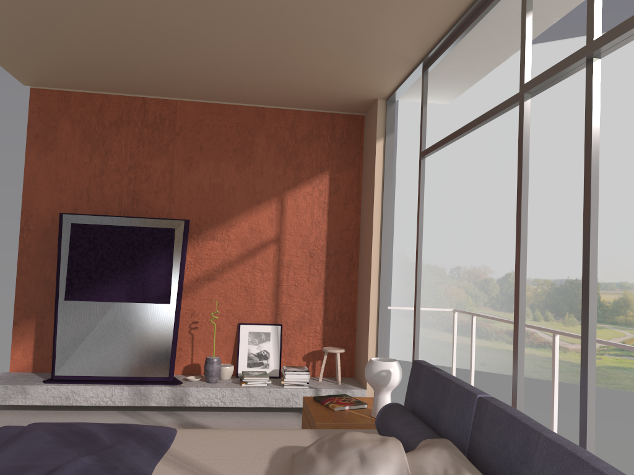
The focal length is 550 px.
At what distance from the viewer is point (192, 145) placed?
19.0ft

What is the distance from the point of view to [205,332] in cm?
573

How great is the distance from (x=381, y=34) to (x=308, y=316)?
3052 mm

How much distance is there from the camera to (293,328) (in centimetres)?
586

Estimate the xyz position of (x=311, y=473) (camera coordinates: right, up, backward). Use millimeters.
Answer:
(-20, -880, -2046)

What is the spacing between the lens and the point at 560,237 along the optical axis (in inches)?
795

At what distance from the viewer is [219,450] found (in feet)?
8.42

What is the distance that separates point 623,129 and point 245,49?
62.1ft

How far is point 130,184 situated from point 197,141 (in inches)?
32.1

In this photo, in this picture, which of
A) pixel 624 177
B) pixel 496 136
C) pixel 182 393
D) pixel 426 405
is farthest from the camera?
pixel 496 136

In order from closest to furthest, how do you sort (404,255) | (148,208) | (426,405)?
(426,405), (148,208), (404,255)

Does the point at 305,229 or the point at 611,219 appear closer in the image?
the point at 305,229

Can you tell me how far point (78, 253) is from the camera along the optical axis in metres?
5.19

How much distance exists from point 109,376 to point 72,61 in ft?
9.41

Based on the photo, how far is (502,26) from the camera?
3.80 metres

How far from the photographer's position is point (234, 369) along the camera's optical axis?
18.9ft

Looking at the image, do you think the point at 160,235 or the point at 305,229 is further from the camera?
the point at 305,229

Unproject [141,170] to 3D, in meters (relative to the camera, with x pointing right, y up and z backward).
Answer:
(-1.83, 0.70, -5.71)

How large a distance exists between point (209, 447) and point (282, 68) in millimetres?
3296

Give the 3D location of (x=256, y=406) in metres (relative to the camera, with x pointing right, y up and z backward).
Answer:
(-0.57, -1.60, -5.19)

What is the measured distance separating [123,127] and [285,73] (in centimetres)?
194

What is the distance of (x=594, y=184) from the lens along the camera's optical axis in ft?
7.48
